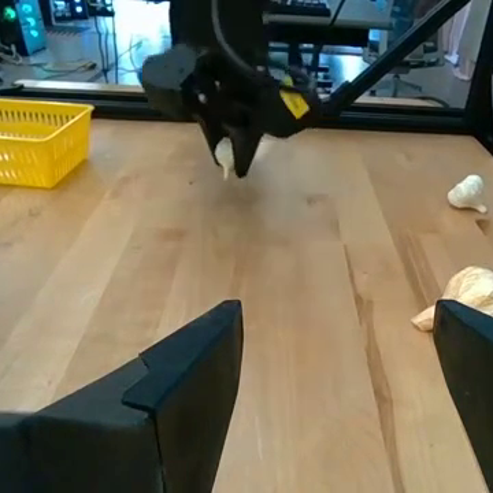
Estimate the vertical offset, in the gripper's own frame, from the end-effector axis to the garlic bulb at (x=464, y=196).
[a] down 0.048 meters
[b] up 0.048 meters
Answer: [a] down 0.048 meters
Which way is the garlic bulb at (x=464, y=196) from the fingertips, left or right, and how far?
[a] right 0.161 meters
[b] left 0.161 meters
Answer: [a] right 0.161 meters
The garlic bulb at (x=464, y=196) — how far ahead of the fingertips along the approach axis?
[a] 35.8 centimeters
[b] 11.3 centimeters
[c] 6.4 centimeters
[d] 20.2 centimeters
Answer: [a] 35.8 centimeters
